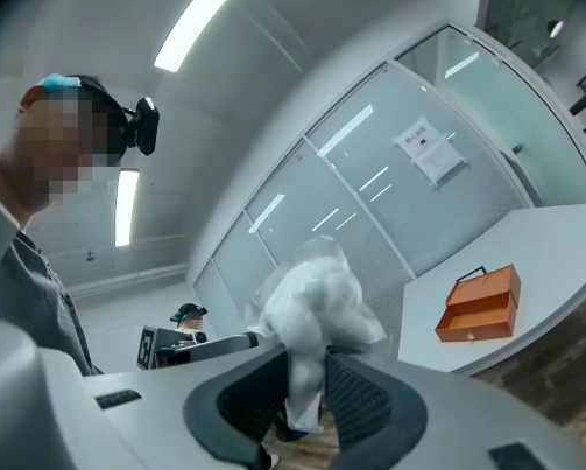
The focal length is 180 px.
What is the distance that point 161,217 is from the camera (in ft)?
9.419

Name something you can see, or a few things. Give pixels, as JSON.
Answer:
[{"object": "box", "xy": [479, 304]}]

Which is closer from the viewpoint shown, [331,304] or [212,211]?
[331,304]

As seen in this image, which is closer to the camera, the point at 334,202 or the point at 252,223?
the point at 334,202

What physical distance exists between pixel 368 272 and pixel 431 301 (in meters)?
0.690

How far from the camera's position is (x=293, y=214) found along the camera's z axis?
5.827 feet

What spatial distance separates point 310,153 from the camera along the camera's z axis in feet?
5.410

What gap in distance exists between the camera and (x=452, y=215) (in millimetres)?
1012

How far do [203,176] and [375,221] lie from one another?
8.520 feet

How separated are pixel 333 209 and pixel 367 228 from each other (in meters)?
0.340

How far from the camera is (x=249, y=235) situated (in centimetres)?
213.9

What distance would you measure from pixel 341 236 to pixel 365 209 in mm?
302

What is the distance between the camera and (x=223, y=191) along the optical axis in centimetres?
238.8

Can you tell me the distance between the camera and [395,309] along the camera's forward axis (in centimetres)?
123.8

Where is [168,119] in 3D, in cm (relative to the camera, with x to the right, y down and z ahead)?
(-167.1, -159.0, 194.7)

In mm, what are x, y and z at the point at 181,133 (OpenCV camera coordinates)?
(-1586, -1473, 2178)

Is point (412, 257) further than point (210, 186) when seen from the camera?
No

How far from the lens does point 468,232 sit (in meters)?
0.943
